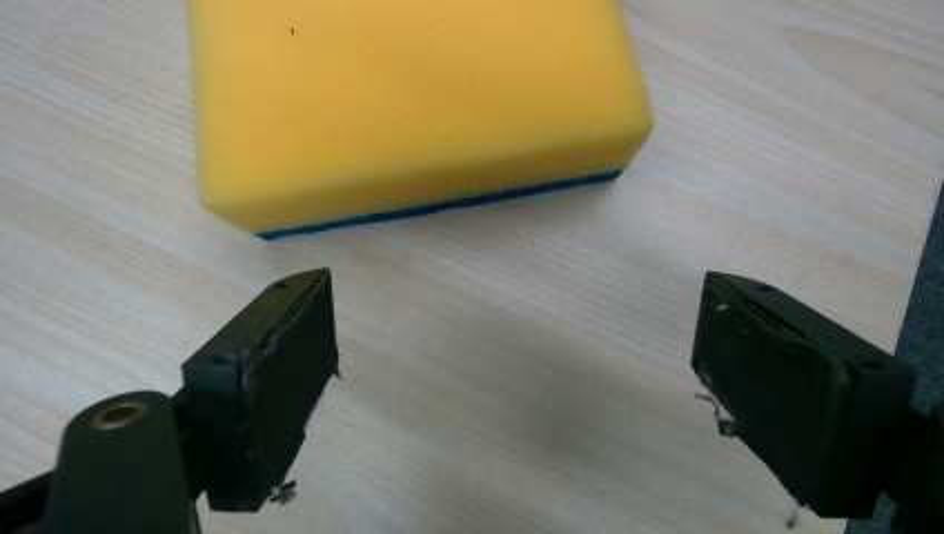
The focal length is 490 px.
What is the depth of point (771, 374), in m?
0.073
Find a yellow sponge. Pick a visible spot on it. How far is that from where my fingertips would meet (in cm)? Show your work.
Where the fingertips would meet: at (509, 294), depth ≈ 11.2 cm
Yellow sponge: at (390, 107), depth ≈ 11.8 cm
Forward = object depth - fingertip depth = 11.8 - 11.2 = 0.6 cm
Right of the fingertips ≈ -2.8 cm
Down from the fingertips ≈ -4.5 cm
Total distance = sqrt(forward^2 + right^2 + down^2) = sqrt(0.6^2 + (-2.8)^2 + (-4.5)^2) = 5.3 cm
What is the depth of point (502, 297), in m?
0.142
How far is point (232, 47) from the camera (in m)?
0.121
